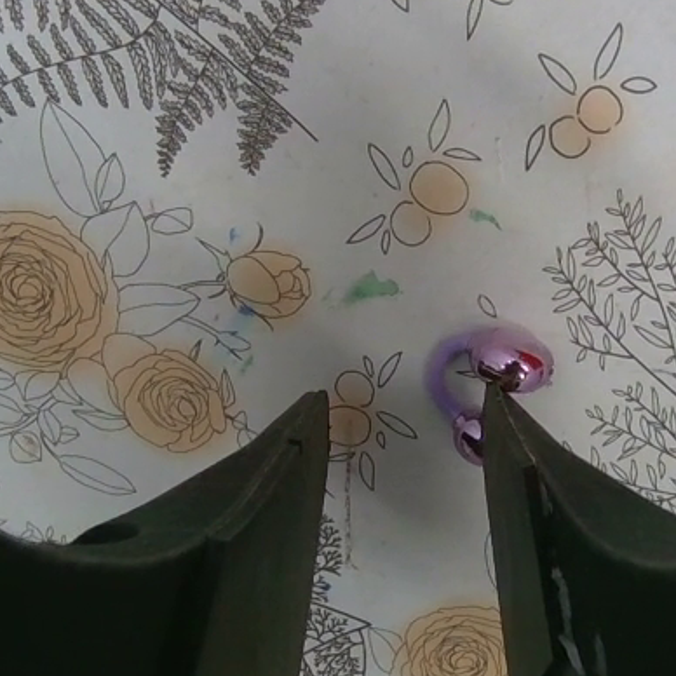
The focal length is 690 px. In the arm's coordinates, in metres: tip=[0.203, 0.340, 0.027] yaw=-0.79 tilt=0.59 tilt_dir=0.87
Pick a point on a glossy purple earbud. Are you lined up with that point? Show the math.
Glossy purple earbud: pixel (506, 356)
Where the gripper would land: (409, 385)
Gap right in the image ≈ 0.022 m
Gap up in the image ≈ 0.008 m
Image right, in the arm's axes = (cos(yaw), sin(yaw)) = (cos(-0.79), sin(-0.79)) = (0.704, -0.710)
Image up, in the arm's axes = (-sin(yaw), cos(yaw)) = (0.710, 0.704)
Move = gap right × image right + gap up × image up = 0.022 × (0.704, -0.710) + 0.008 × (0.710, 0.704) = (0.021, -0.010) m
Target = tip + move = (0.203, 0.340) + (0.021, -0.010) = (0.224, 0.330) m
Distance to move = √(0.021² + (-0.010)²) = 0.023 m
Lined up (within 0.02 m)? 0.023 ≥ 0.02, so no
